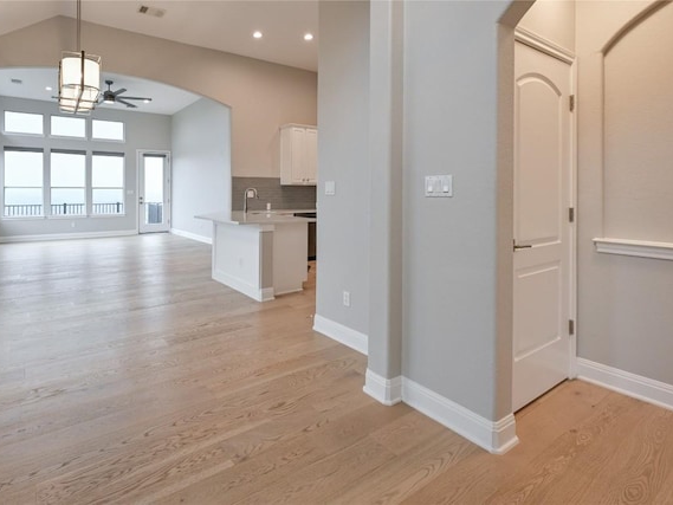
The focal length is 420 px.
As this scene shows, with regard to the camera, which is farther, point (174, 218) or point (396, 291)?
point (174, 218)

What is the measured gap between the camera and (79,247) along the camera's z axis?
8962mm

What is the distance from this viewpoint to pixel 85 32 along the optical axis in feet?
18.2

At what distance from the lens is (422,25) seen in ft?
7.34

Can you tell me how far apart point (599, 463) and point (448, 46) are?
2063 mm

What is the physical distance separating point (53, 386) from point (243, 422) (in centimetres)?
133

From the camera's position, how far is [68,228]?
34.6 feet

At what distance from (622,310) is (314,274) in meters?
4.47

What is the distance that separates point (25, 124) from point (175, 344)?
957 centimetres

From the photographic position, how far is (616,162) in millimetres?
2586

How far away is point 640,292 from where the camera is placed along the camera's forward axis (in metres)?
2.51

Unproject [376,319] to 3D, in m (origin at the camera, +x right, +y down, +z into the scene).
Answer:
(0.24, 0.40, 2.50)

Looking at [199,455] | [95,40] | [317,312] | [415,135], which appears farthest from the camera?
[95,40]

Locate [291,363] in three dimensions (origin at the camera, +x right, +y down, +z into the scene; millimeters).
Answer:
(-324, 798, 3024)

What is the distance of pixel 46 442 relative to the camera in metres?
2.00

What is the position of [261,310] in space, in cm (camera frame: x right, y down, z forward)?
(-79, 61, 443)

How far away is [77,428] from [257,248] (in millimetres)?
2912

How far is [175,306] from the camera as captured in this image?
450cm

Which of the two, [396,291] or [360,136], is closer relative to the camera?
[396,291]

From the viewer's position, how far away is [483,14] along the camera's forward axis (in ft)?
6.33

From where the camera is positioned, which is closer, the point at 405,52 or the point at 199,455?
the point at 199,455

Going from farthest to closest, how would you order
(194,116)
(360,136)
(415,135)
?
(194,116)
(360,136)
(415,135)

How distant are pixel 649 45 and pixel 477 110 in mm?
1291
